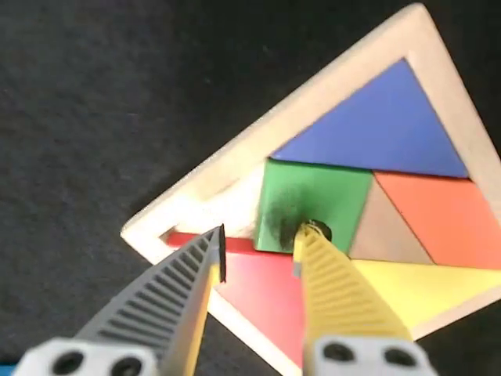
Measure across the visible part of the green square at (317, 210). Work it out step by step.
True size ≈ 3.6 cm
Opposite edges: (259, 204), (362, 216)
Size in the image = √((362 - 259)² + (216 - 204)²) = 104 px
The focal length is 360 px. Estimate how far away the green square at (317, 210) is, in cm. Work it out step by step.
Depth = focal length × true size / size in the image = 360 × 3.6 / 104 = 12.5 cm
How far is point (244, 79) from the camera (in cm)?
10.2
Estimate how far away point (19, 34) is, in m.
0.097
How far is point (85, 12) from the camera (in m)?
0.094
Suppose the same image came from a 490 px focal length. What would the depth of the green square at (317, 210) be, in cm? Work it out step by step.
Depth = focal length × true size / size in the image = 490 × 3.6 / 104 = 17.0 cm
